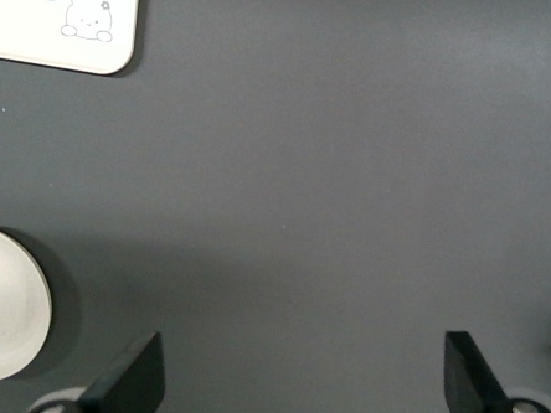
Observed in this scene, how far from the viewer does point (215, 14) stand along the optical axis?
1.714 feet

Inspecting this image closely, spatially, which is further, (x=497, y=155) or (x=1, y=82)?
(x=1, y=82)

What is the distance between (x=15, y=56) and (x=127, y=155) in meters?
0.169

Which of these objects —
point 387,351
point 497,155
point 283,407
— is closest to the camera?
point 497,155

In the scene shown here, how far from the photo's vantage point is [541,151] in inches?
19.26

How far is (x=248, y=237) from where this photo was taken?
1.861ft

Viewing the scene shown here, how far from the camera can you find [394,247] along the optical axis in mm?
539

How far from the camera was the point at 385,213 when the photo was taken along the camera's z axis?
0.533 m

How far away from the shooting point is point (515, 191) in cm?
50.3

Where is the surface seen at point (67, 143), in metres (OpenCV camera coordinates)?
(-0.241, -0.075, 0.583)

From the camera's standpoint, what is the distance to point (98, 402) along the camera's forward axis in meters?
0.122

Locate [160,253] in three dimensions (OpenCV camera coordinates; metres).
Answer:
(-0.134, 0.055, 0.590)

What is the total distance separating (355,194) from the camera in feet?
1.755

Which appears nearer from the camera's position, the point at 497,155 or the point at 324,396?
the point at 497,155

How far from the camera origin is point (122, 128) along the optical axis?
1.863 feet

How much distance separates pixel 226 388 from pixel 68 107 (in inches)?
15.17

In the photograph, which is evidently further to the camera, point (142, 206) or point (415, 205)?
point (142, 206)

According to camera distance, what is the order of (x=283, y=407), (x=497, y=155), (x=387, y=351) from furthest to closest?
(x=283, y=407) → (x=387, y=351) → (x=497, y=155)

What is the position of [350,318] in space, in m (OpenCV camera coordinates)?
(0.089, 0.131, 0.565)

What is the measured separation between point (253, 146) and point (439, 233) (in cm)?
23.1

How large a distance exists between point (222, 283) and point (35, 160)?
265 mm

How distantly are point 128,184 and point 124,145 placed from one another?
1.77 inches

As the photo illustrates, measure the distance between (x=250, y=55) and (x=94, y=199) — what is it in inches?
9.88
